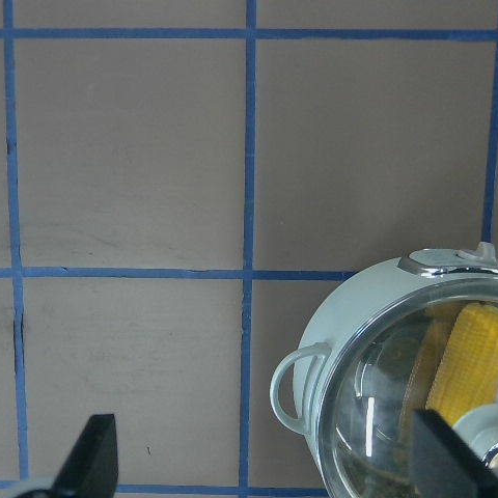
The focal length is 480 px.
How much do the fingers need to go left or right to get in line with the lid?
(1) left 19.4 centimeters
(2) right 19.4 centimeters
2
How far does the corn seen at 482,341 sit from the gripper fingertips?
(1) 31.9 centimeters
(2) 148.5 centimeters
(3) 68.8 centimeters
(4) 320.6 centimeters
1
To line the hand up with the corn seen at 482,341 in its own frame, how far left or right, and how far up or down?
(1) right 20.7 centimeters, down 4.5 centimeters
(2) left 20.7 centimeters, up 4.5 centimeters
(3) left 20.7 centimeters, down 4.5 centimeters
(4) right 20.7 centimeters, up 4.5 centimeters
1
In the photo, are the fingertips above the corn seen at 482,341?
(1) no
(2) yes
1
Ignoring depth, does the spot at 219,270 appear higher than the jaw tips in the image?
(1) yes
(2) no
1
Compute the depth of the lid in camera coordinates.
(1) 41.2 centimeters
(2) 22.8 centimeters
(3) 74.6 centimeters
1
